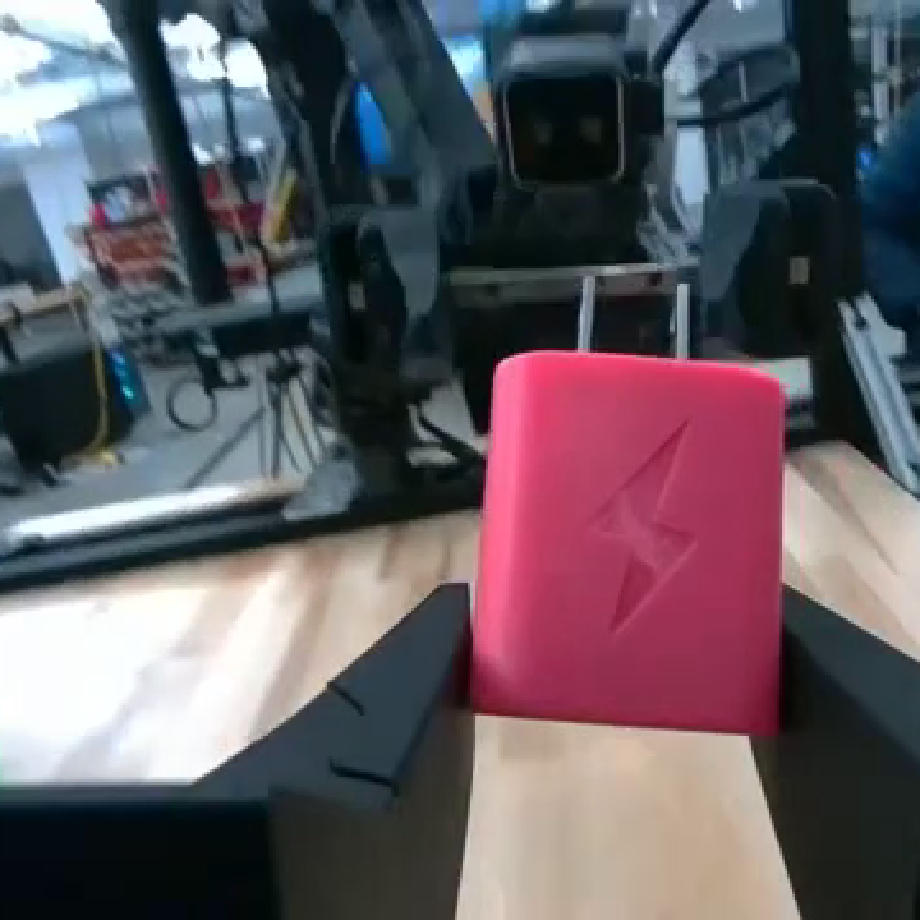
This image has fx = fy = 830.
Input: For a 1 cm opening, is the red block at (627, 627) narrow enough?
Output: Nope
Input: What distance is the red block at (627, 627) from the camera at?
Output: The depth is 8.0 cm.
